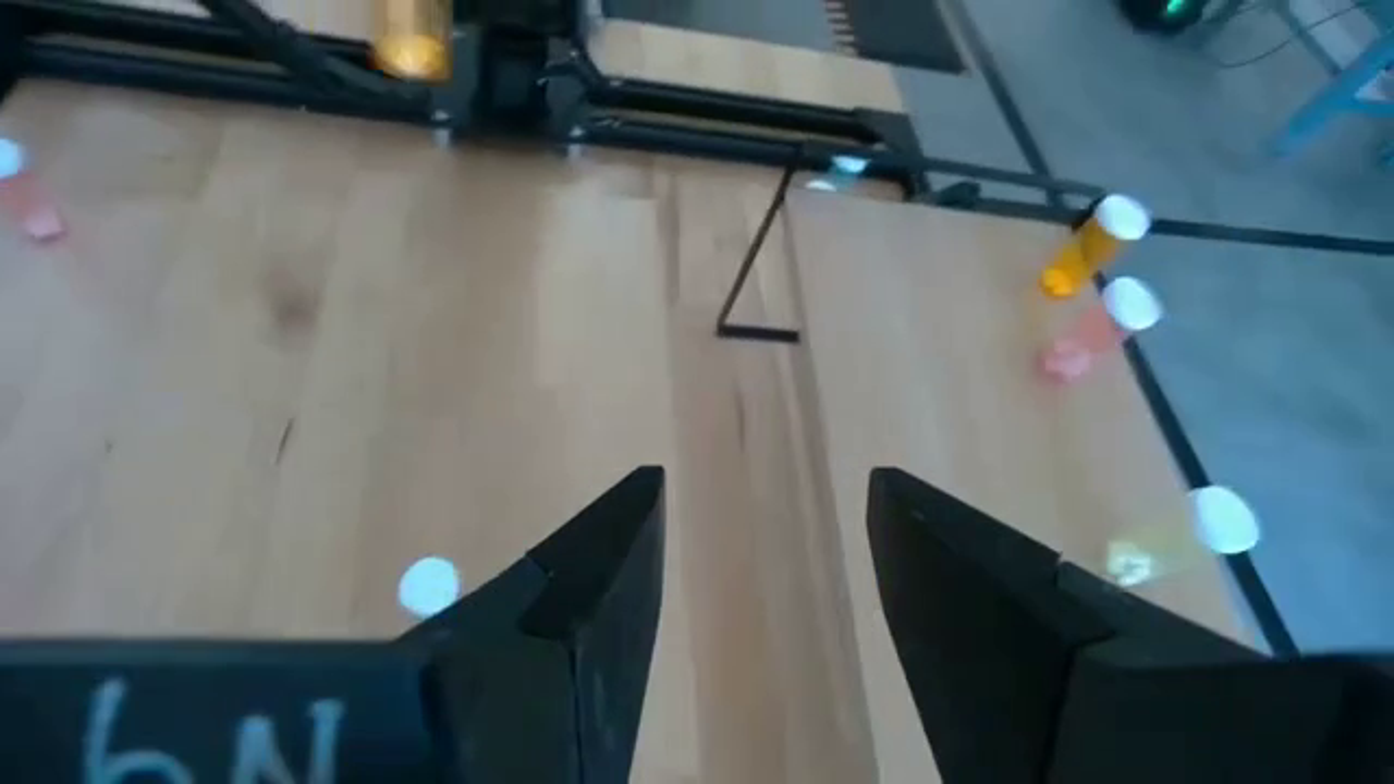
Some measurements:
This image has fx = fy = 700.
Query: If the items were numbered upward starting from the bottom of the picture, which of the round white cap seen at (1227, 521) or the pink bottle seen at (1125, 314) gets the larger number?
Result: the pink bottle
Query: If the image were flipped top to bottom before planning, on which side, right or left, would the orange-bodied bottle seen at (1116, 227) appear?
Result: right
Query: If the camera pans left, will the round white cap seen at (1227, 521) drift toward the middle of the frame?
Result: no
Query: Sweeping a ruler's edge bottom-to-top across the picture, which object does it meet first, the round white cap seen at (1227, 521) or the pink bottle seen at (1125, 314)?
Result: the round white cap
